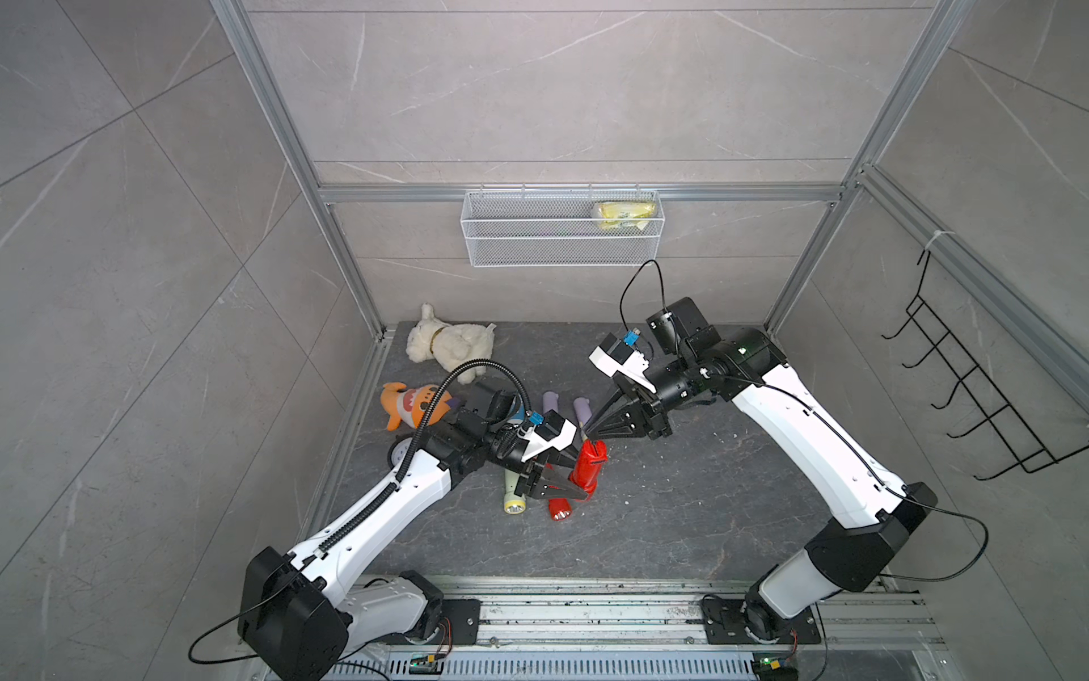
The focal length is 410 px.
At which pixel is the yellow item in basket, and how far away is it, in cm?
(615, 214), 86.4 cm
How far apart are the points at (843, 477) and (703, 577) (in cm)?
47.9
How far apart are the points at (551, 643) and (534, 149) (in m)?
0.959
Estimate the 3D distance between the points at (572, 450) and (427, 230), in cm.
69.7
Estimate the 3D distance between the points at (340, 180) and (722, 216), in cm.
88.9
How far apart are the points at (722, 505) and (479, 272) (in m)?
0.822
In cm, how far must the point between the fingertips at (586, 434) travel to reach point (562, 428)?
3.8
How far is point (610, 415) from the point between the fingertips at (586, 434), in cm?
4.9
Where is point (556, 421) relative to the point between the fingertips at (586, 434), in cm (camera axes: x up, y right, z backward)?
2.1, -4.2, 1.2
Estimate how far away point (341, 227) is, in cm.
101.2
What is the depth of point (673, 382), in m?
0.551
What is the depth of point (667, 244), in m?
1.059
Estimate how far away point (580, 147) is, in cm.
87.2
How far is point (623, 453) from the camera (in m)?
0.972
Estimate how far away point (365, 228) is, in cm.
102.2
